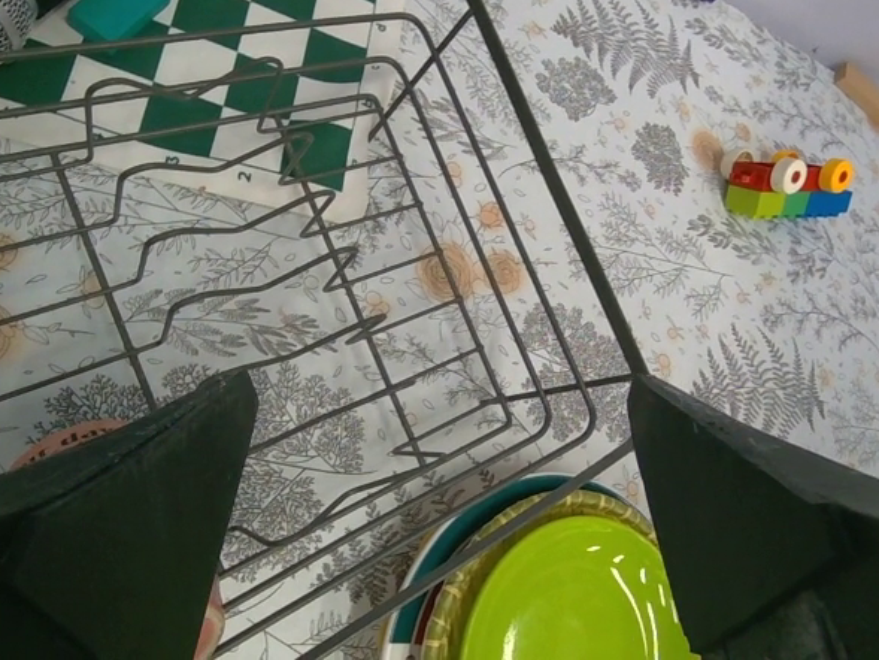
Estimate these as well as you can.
the rack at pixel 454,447 offset from gripper (L/R): 0.3 inches right.
Euclidean distance to the lime-green plate at pixel 572,601 from fingertips: 9.5 inches.
distance from camera to the rack: 14.6 inches.
